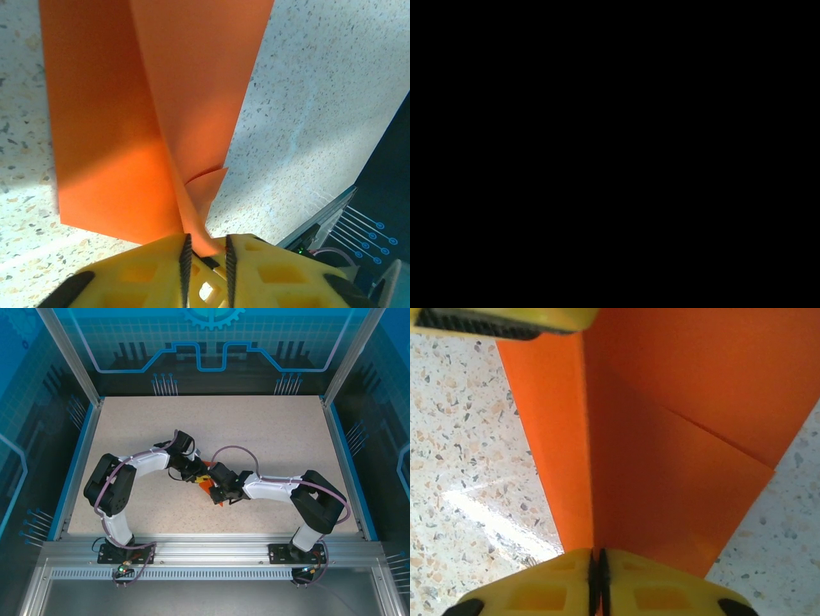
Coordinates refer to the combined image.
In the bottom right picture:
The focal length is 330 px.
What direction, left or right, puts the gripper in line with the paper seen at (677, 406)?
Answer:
right
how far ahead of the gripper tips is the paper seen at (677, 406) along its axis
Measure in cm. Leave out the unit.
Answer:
2.6
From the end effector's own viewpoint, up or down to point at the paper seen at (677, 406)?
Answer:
up
